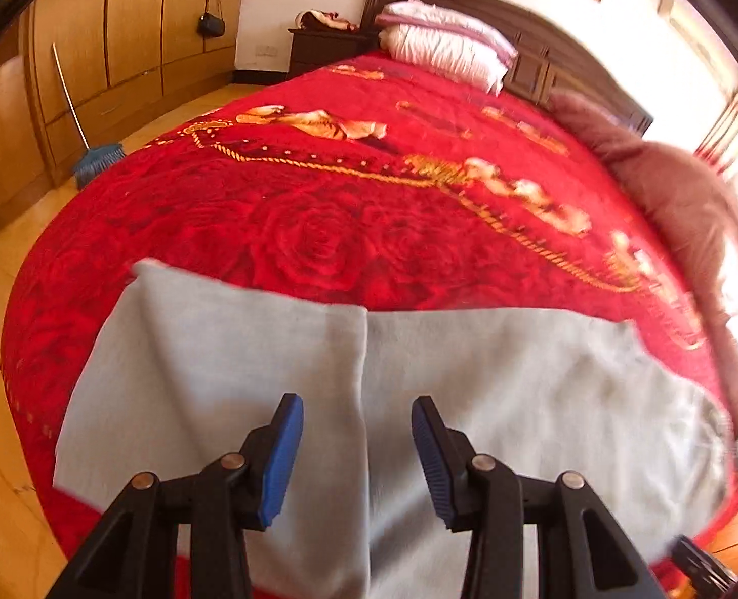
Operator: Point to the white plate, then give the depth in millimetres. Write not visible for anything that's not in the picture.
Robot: not visible
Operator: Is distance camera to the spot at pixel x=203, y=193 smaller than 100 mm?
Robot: no
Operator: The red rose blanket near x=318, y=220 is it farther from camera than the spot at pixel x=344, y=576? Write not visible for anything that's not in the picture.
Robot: yes
